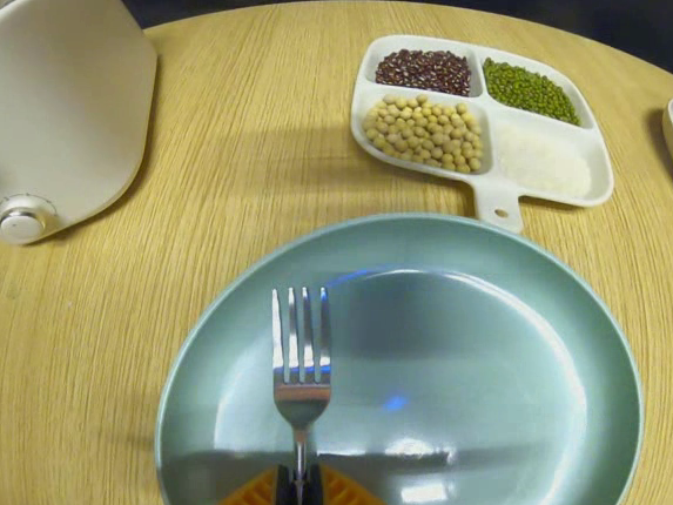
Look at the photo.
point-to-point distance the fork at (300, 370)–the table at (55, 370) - 5.6in.
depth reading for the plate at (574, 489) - 4.6in.
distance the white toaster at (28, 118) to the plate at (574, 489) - 12.0in.
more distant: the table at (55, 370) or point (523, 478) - The table at (55, 370).
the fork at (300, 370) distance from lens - 5.5in.
